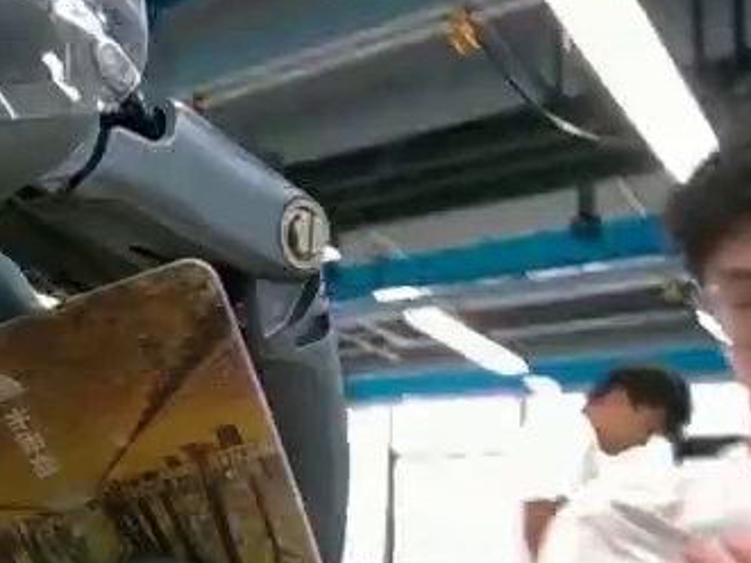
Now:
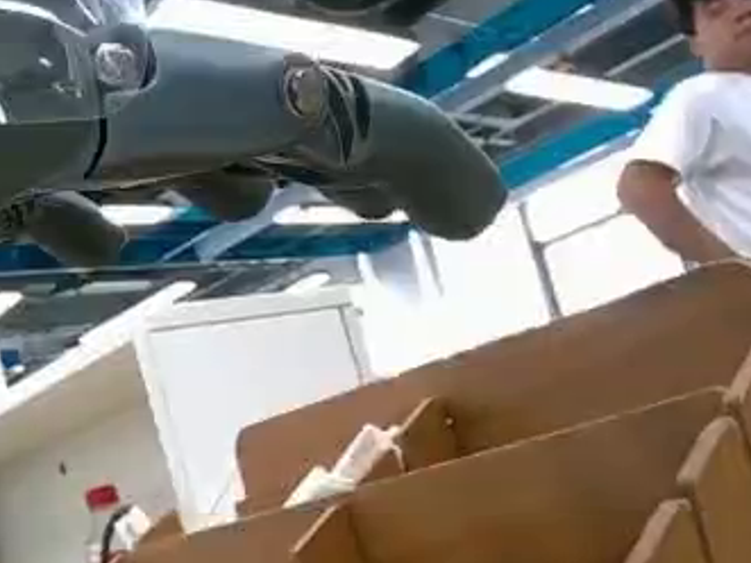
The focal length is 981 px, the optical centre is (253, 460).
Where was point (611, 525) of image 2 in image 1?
out of view
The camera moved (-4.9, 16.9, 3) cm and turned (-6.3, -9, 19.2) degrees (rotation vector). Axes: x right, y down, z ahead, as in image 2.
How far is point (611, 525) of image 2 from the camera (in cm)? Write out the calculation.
In image 1: out of view, so can't triangulate
Depth by eye ~ 19.9 cm
